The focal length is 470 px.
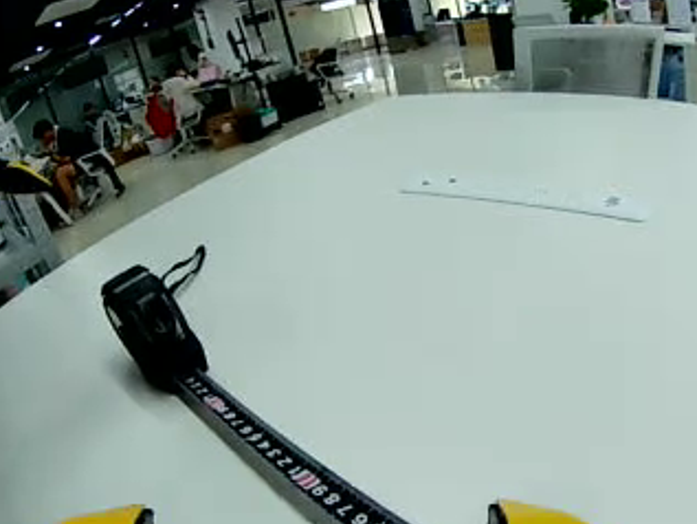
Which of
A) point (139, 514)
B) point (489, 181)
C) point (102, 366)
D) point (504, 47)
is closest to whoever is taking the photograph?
point (139, 514)

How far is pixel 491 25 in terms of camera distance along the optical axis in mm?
4688

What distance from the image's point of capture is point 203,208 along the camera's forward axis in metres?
0.70

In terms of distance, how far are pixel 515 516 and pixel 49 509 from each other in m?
0.30

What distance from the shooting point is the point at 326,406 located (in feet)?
0.92

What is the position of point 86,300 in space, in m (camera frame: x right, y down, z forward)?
(-0.322, 0.044, 0.507)

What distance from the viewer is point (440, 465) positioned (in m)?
0.22

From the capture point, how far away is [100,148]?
395.0 cm

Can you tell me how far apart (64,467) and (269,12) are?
6115 millimetres

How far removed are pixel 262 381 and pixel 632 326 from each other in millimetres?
261

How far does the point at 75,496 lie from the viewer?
24.0 cm

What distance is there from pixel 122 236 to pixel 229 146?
410.4 centimetres

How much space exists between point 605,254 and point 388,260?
19.7cm

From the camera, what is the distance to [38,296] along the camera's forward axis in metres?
0.56

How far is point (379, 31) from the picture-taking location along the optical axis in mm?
5277

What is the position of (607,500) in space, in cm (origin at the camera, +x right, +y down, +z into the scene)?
(12.6, 11.1, 17.6)

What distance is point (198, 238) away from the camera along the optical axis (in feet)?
1.92

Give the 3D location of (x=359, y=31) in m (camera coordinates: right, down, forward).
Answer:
(0.167, -2.935, 5.422)

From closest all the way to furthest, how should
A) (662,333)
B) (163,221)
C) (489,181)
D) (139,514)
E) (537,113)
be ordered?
(139,514) → (662,333) → (489,181) → (163,221) → (537,113)

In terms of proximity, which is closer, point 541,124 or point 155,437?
point 155,437

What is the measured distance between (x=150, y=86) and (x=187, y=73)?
54.7cm

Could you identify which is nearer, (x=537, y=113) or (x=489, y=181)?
(x=489, y=181)

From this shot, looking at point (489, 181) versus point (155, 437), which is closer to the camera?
point (155, 437)
